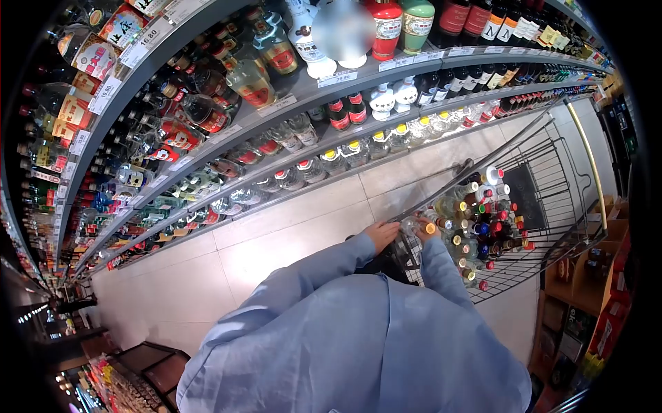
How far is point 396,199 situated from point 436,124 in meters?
0.50

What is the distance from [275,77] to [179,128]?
293mm

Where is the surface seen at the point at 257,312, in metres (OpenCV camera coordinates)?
(-0.077, 0.136, 0.233)

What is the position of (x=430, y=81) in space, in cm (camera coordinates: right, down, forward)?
(38.0, -42.6, 56.7)

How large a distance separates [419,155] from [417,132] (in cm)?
33.1

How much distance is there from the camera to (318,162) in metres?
1.09

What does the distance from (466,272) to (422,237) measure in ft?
0.66

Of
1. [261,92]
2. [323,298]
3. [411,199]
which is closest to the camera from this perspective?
[323,298]

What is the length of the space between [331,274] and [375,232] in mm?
206

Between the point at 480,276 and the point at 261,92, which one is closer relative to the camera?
the point at 261,92

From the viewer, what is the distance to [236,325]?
0.688 feet

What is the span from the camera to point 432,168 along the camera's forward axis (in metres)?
1.19

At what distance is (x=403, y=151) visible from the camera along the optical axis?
3.550 feet

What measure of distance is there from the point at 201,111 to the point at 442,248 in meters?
0.73

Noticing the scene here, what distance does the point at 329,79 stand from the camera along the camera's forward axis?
0.43 metres

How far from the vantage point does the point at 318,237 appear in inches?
52.16

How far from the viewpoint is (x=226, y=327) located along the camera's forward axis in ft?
0.69

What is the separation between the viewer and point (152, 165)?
0.59 m

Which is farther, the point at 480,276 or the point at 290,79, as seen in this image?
the point at 480,276

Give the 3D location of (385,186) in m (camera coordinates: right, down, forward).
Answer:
(0.397, -0.107, 1.248)

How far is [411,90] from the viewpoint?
608 millimetres

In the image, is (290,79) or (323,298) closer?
(323,298)

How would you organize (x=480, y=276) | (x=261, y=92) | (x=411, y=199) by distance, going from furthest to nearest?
(x=411, y=199) → (x=480, y=276) → (x=261, y=92)
